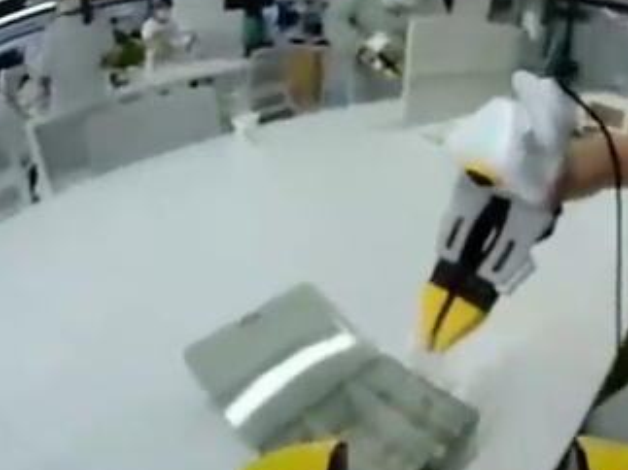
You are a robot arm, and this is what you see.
Relative to the camera, the spot at pixel (117, 335) sits at a depth of 511 millimeters.
The spot at pixel (249, 402) has a depth from the camera of 349 millimeters.
Given the spot at pixel (434, 237) and the spot at pixel (98, 309), the farther one from the lens is the spot at pixel (434, 237).
The spot at pixel (286, 338) sits 406 millimeters from the camera.
The spot at pixel (378, 146) sits 1108 millimeters from the camera.
The spot at pixel (308, 292) appears at a camera distance of 450 millimeters.
Going straight from the spot at pixel (286, 338) to the spot at pixel (117, 335) covers 271 millimeters.
